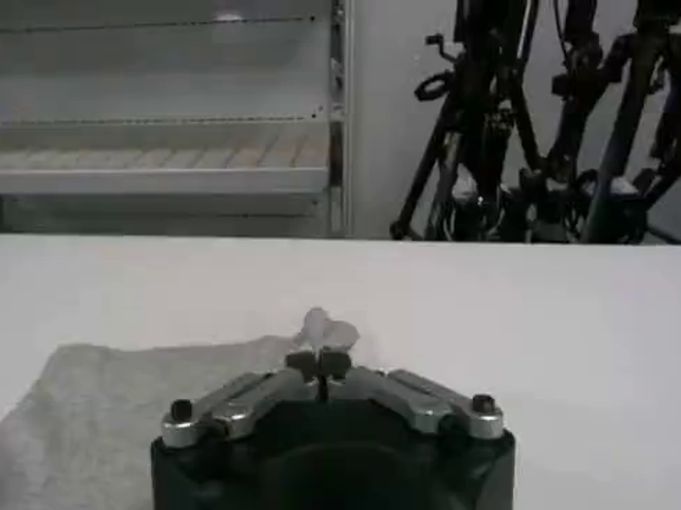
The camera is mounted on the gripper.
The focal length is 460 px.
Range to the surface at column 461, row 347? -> 23.7 centimetres
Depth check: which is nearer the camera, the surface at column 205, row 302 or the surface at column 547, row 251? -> the surface at column 205, row 302
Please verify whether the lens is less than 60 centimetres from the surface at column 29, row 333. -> yes
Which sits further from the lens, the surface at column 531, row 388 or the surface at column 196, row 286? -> the surface at column 196, row 286
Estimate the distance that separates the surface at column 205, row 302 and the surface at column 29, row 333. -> 9.8 centimetres
